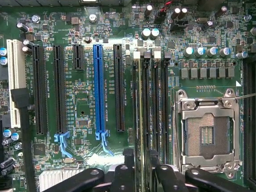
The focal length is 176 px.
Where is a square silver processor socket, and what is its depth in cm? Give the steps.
Position in the image: (208, 131)
Endpoints: (175, 134), (239, 133)
Size in the image = sqrt((239 - 175)^2 + (134 - 133)^2) = 64 px
Physical size: about 7.4 cm
Depth = focal length * physical size / size in the image = 176 * 7.4 / 64 = 20.4 cm
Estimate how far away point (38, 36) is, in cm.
18.0
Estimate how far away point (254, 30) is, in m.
0.190
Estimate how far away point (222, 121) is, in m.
0.193
